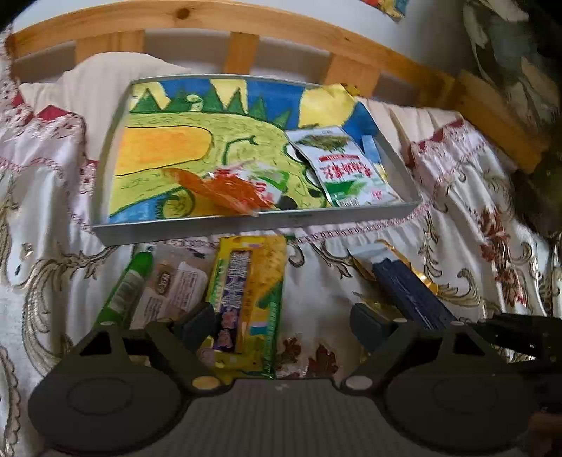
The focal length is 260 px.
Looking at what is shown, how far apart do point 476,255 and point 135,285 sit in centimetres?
36.8

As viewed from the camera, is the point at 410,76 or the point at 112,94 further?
the point at 410,76

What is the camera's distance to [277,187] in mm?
257

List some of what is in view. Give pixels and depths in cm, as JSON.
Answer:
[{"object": "yellow packet", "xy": [246, 299], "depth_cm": 16.0}]

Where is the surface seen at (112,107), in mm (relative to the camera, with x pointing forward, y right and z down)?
(244, -216, -173)

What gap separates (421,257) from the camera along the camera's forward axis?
27.9 centimetres

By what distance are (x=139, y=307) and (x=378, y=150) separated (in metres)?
0.355

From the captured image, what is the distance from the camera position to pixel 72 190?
184 millimetres

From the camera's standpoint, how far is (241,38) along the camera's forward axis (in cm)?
32.0

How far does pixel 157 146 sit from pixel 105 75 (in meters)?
0.154

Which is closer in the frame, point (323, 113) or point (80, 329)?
point (80, 329)

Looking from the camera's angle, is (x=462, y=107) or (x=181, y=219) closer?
(x=181, y=219)

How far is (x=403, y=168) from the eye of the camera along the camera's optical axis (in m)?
0.314

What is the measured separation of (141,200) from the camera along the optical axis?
22.8 cm

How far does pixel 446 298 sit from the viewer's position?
9.11 inches

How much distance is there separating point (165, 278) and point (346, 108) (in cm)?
37.7

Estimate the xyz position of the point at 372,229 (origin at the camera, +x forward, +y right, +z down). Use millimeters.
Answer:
(288, 103, -18)

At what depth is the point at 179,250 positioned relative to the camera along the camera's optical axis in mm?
196
